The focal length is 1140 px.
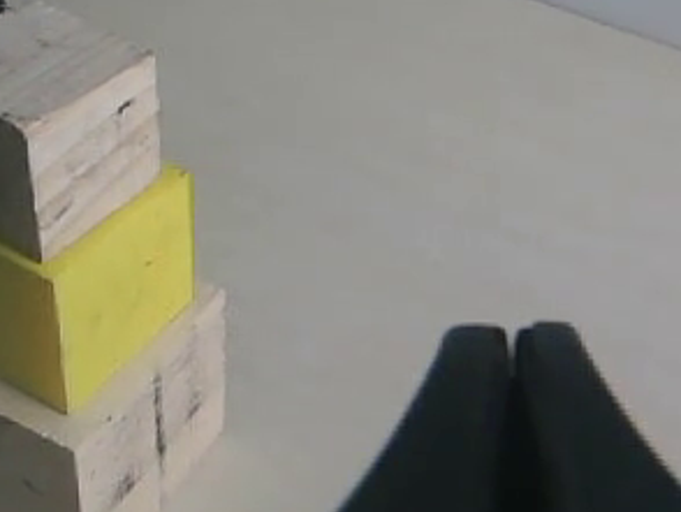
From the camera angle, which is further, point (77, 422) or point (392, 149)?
point (392, 149)

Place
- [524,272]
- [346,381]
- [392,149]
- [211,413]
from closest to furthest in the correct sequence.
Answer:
[211,413]
[346,381]
[524,272]
[392,149]

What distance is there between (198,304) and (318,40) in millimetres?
310

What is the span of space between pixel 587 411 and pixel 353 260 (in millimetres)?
463

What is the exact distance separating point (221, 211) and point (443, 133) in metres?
0.14

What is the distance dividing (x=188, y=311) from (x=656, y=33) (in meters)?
0.43

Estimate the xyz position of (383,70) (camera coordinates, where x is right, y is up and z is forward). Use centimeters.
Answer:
(2.4, 11.0, 67.8)

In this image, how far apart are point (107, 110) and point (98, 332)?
0.08 meters

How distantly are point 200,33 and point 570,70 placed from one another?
228 millimetres

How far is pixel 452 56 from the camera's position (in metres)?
0.70

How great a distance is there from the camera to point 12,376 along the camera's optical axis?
0.39 meters

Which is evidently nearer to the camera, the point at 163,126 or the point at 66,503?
the point at 66,503

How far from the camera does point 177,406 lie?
43.6cm

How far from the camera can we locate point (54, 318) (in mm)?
361

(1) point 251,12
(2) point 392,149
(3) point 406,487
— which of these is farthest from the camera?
(1) point 251,12

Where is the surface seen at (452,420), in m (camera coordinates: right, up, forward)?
(0.009, -0.013, 0.097)

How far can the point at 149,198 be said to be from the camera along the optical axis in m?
0.38

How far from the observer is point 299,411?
49.3 centimetres

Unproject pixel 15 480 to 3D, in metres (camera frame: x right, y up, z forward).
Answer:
(-0.105, -0.071, 0.410)

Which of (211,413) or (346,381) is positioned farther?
(346,381)

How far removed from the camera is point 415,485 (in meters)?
0.09

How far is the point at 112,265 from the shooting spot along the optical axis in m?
0.37

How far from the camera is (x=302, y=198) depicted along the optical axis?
590 mm
